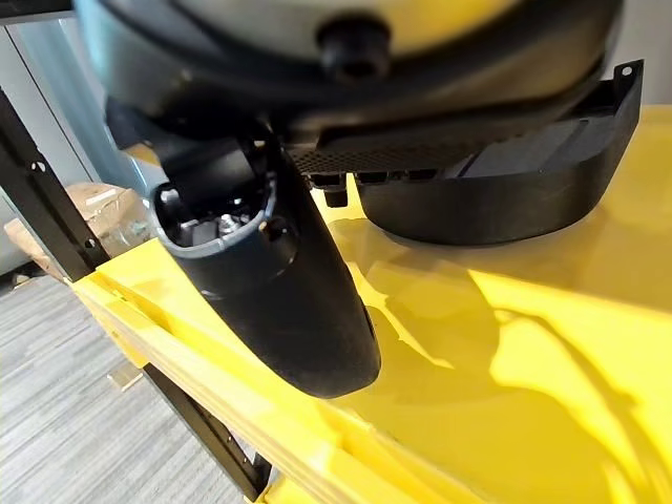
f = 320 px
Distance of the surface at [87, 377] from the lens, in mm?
It's 990 mm away.
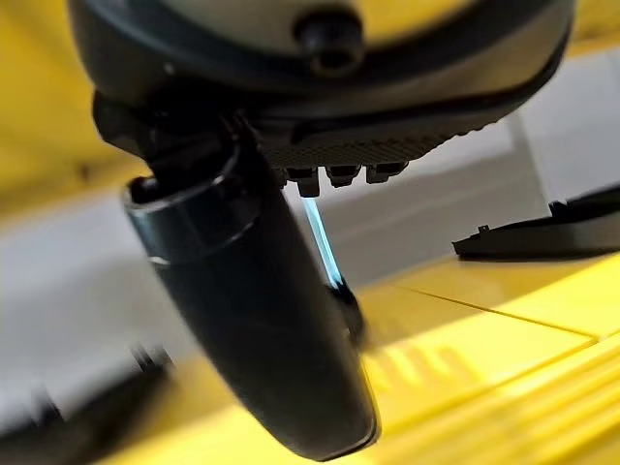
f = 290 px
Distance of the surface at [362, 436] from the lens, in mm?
It's 79 mm away.
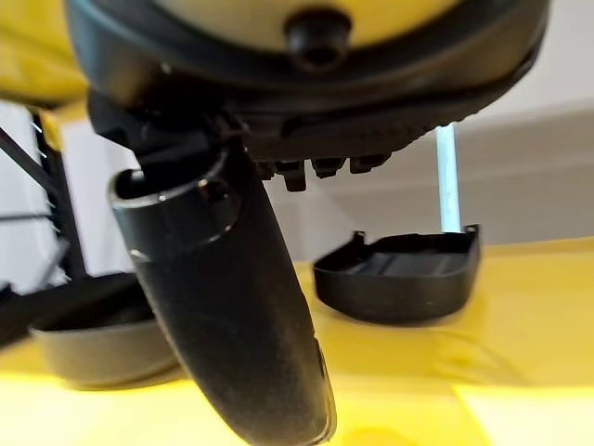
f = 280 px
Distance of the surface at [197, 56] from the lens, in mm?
It's 45 mm away.
